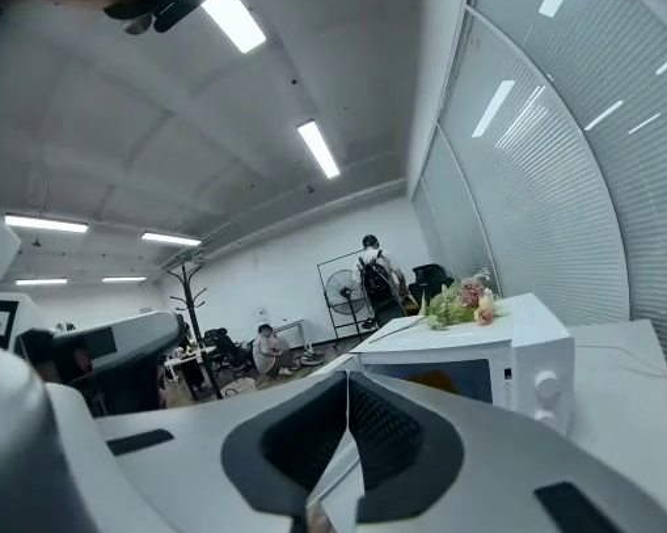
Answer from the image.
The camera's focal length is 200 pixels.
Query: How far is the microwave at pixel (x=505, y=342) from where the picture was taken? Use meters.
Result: 0.27
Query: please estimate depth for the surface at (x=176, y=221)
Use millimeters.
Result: 4792
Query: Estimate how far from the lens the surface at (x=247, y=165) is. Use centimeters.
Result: 374
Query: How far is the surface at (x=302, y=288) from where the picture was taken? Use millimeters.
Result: 4857
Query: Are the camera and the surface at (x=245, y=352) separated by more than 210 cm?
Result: Yes
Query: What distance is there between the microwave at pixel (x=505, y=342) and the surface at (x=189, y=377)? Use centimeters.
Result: 483
